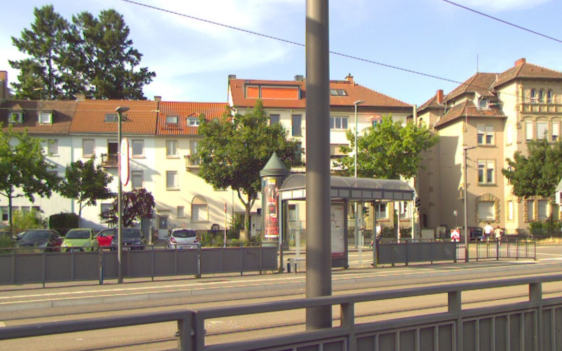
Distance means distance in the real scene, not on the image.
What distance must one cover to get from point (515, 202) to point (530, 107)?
9.34m

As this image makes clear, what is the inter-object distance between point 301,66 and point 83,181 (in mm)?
37965

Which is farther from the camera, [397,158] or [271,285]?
[397,158]

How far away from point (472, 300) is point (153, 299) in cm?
648

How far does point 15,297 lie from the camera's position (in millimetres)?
9403

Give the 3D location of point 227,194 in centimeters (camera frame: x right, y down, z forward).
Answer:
(-535, 180, 4929)

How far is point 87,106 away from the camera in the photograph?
165 feet

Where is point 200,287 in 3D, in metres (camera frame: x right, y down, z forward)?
(-1.87, 2.49, 11.38)

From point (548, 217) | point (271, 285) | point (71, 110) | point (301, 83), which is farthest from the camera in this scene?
point (71, 110)

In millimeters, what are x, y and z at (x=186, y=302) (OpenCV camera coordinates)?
(-1940, 2487, 10034)

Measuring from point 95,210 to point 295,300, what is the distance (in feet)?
133

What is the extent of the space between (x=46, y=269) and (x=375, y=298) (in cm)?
796

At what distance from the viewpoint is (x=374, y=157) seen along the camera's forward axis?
39.4m

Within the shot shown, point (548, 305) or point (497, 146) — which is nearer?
point (548, 305)

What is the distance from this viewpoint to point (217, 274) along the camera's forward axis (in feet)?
46.2

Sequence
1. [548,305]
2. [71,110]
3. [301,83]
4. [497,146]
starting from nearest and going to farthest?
1. [301,83]
2. [548,305]
3. [71,110]
4. [497,146]

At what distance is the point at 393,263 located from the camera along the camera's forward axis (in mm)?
18103

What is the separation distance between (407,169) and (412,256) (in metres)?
26.3

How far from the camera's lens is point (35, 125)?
152ft

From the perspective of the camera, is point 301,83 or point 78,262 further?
point 78,262

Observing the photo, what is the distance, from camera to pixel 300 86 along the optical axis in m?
2.28

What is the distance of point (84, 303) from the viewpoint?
31.7ft

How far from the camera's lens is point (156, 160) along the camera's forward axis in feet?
158
